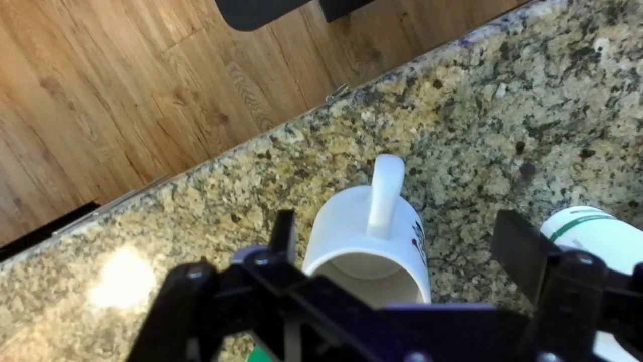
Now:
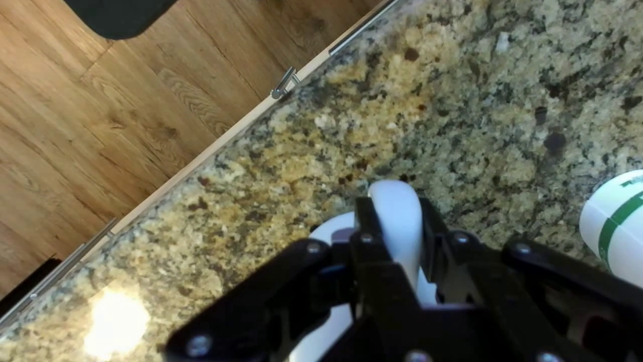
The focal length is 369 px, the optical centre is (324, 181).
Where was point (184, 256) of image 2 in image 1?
[243, 191]
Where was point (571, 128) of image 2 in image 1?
[541, 162]
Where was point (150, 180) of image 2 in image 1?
[193, 156]
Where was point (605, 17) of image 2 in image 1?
[575, 89]
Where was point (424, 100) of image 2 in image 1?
[440, 117]
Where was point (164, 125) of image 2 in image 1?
[218, 111]
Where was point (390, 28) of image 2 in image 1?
[427, 64]
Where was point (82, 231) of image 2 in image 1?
[121, 187]
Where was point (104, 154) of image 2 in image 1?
[161, 123]
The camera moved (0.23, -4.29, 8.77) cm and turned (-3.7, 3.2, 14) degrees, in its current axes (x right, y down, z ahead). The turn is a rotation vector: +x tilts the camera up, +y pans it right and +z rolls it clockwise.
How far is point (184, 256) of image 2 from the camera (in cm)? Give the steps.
In image 1: (243, 191)
Lens distortion: small
With the camera's turn undone = (243, 191) rotated by (3.7, -3.2, -14) degrees = (223, 189)
Parallax in y = 189 - 256 = -67 px
Pixels from centre = 189 - 181 = 8 px
Depth = (focal length * move down - pixels from centre * move ahead) / parallax = (369 * (-4.29) - 8 * 8.77) / (-67) = (-1583.01 - 70.16) / (-67) = -1653.17 / (-67) = 24.7 cm
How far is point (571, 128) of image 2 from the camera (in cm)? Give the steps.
In image 1: (541, 162)
Lens distortion: small
With the camera's turn undone = (541, 162) rotated by (3.7, -3.2, -14) degrees = (503, 91)
Parallax in x = 503 - 571 = -68 px
Pixels from centre = 503 - 324 = 179 px
Depth = (focal length * move right - pixels from centre * move ahead) / parallax = (369 * 0.23 - 179 * 8.77) / (-68) = (84.87 - 1569.83) / (-68) = -1484.96 / (-68) = 21.8 cm
